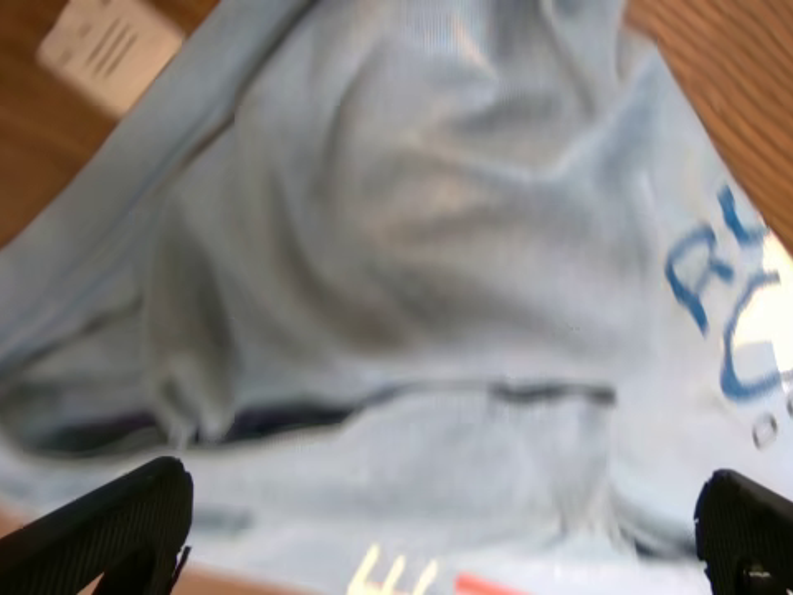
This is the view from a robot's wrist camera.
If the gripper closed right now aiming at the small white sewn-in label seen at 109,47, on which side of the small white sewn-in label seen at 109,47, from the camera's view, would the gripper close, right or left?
right
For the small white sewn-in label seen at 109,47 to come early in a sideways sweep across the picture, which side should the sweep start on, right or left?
left
